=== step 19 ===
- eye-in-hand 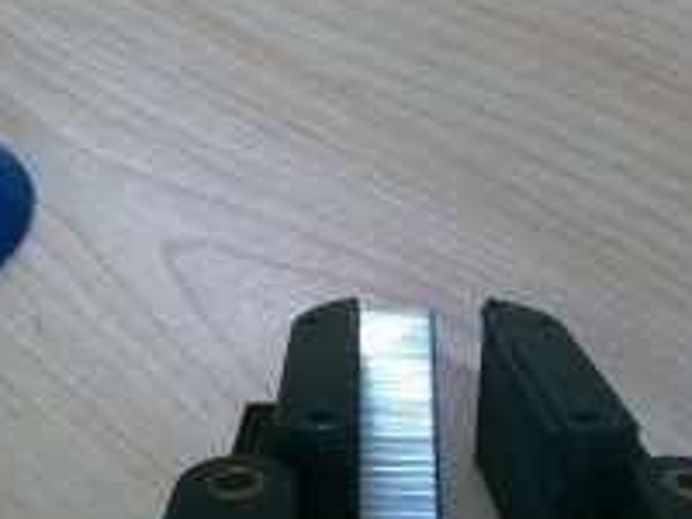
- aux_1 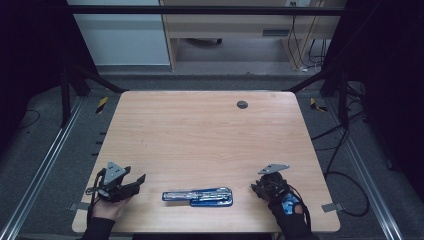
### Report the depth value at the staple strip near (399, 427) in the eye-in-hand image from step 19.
That's 9.3 cm.

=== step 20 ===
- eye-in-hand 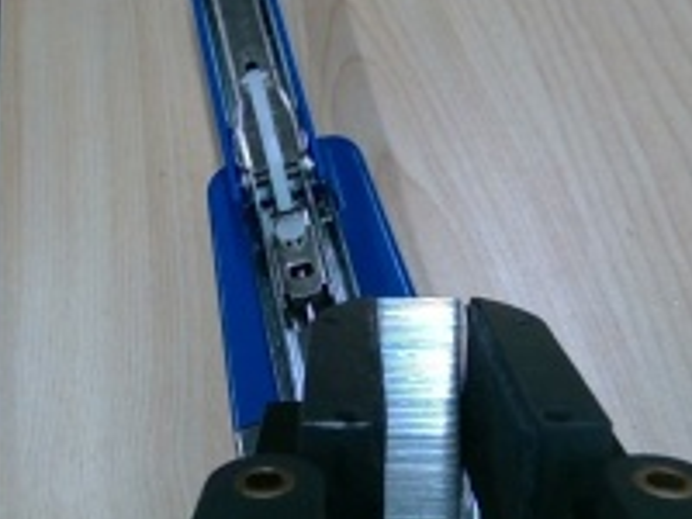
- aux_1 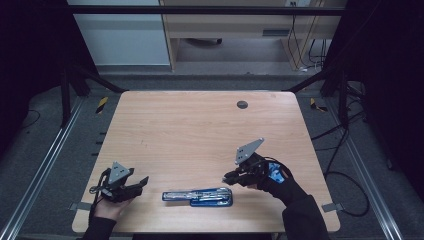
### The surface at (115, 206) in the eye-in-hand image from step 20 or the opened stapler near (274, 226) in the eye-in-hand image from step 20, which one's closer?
Going with the opened stapler near (274, 226) in the eye-in-hand image from step 20.

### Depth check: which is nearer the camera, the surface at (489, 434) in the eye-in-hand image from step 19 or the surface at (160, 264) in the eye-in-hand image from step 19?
The surface at (489, 434) in the eye-in-hand image from step 19, I think.

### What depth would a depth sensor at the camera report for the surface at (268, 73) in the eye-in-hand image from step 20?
21.6 cm or so.

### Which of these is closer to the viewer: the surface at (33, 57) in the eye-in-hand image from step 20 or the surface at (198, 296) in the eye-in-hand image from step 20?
The surface at (198, 296) in the eye-in-hand image from step 20 is nearer.

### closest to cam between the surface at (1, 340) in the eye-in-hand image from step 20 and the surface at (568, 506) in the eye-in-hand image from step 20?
Closer: the surface at (568, 506) in the eye-in-hand image from step 20

